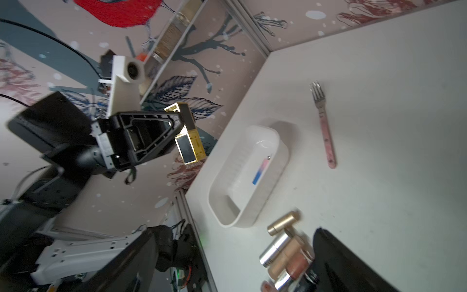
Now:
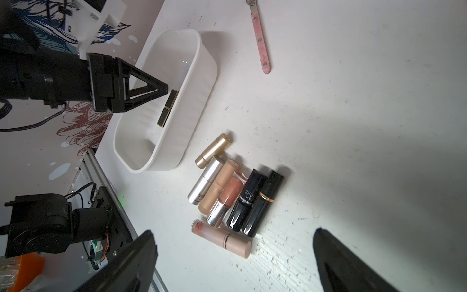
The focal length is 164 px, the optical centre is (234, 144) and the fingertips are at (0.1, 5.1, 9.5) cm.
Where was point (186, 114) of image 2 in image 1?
[263, 189]
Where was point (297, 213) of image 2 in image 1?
out of view
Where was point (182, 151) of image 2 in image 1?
[256, 215]
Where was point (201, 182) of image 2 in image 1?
[271, 248]
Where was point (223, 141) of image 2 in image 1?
[292, 218]
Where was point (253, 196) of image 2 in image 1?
[317, 277]
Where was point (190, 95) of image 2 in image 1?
[267, 175]
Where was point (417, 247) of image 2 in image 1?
out of view
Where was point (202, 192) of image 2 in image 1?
[271, 257]
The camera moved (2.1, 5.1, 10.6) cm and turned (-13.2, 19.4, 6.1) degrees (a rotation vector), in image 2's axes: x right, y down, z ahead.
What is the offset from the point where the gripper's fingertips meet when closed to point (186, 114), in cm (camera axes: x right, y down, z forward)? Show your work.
Same point in image 1: (263, 189)
Lens distortion: small, but non-square pixels can throw off triangulation
Depth ≈ 27.1 cm
Right of the camera ≈ -7.9 cm
Down from the camera ≈ -4.6 cm
From the fingertips = (right, down, depth) - fingertips = (-7.9, -4.6, 27.1) - (0.1, 5.1, 9.5) = (-8.0, -9.7, 17.6) cm
Between the fingers? no
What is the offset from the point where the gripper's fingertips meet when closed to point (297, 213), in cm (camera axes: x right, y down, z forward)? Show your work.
Same point in image 1: out of view, so can't triangulate
Depth ≈ 18.7 cm
Right of the camera ≈ 7.2 cm
Down from the camera ≈ 7.3 cm
From the fingertips = (right, down, depth) - fingertips = (7.2, 7.3, 18.7) - (0.1, 5.1, 9.5) = (7.1, 2.2, 9.2) cm
Between the fingers? no
